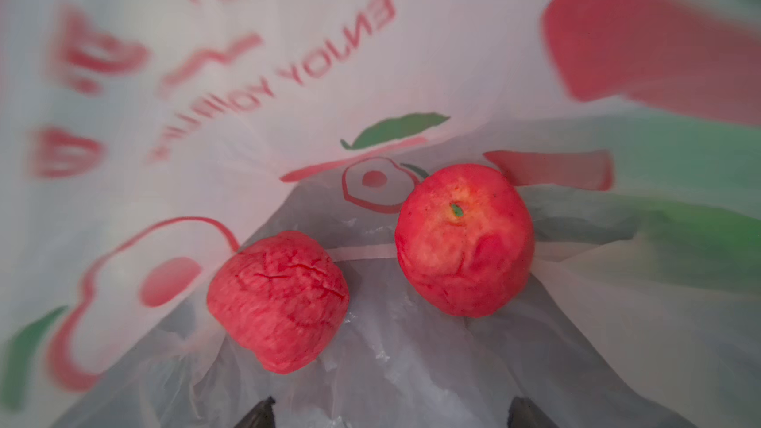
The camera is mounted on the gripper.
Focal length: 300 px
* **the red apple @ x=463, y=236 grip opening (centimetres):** 6.7
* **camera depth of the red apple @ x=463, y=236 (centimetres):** 13.9
